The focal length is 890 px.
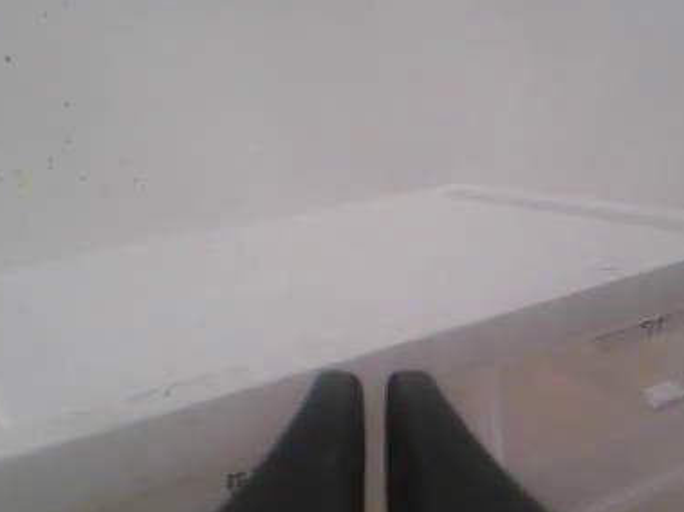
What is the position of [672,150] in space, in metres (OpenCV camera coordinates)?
(0.254, -0.081, 0.673)

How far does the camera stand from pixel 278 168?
566 mm

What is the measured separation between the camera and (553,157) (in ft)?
2.09

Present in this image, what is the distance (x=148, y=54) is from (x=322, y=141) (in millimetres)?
120

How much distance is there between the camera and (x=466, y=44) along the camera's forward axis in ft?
1.95

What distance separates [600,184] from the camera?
0.66 meters

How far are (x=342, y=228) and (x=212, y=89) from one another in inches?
4.65

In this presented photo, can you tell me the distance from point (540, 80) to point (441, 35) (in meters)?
0.09

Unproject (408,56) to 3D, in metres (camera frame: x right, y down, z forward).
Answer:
(0.044, -0.132, 0.581)

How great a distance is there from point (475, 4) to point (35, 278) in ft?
1.08

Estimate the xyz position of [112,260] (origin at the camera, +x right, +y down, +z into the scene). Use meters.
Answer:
(-0.130, 0.002, 0.510)

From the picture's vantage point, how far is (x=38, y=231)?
52.6 centimetres

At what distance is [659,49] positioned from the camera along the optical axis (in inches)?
25.62

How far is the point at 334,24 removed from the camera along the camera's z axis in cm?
56.0

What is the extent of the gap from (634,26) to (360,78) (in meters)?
0.22

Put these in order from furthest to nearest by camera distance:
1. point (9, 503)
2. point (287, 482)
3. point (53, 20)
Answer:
1. point (53, 20)
2. point (9, 503)
3. point (287, 482)

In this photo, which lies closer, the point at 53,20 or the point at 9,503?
the point at 9,503

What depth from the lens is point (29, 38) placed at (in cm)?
50.3

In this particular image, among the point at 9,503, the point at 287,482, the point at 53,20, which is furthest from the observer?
the point at 53,20

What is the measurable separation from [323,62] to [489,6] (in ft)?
0.41

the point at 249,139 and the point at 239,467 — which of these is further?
the point at 249,139

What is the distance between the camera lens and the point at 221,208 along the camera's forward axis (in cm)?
56.0

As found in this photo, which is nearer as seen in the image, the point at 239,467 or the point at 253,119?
the point at 239,467
